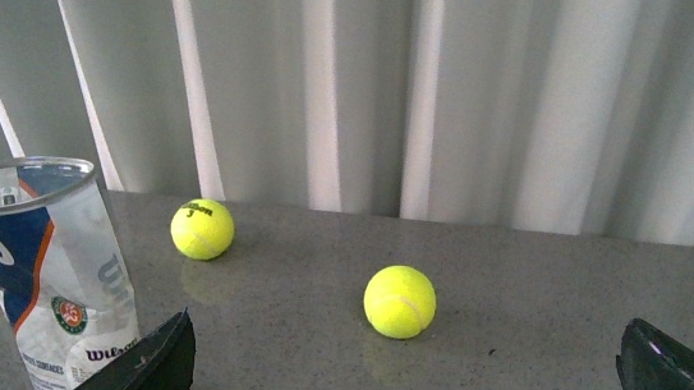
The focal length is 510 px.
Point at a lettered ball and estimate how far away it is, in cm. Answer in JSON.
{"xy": [201, 228], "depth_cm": 55.3}
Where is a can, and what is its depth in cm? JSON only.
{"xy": [33, 210], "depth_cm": 24.5}
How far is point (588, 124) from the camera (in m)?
0.585
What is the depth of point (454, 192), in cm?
66.1
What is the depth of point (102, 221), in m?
0.277
